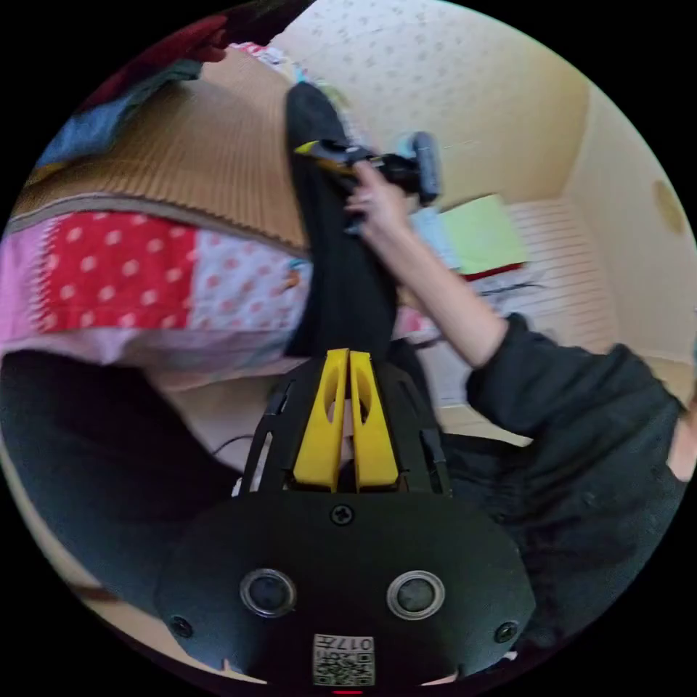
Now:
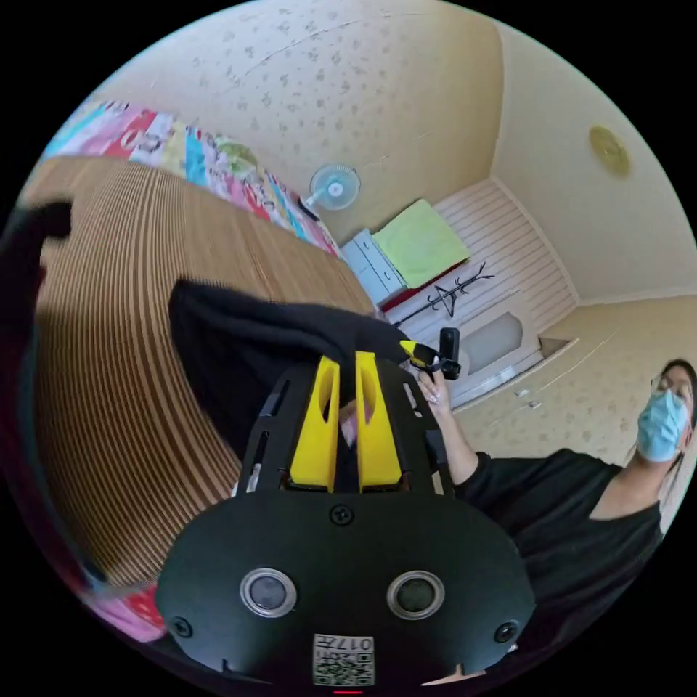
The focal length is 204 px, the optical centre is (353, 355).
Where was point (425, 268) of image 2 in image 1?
[483, 259]
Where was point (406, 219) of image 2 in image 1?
[477, 209]
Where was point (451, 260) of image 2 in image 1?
[510, 260]
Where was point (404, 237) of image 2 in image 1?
[470, 224]
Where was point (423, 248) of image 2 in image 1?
[486, 240]
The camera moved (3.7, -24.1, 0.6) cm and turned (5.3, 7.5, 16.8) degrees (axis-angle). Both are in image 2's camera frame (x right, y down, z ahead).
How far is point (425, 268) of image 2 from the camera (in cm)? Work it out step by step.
Same point in image 1: (483, 259)
Lens distortion: too large to triangulate
Depth by eye ≈ 207.5 cm
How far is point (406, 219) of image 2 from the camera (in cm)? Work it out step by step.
Same point in image 1: (477, 209)
Lens distortion: too large to triangulate
Depth by eye ≈ 203.6 cm
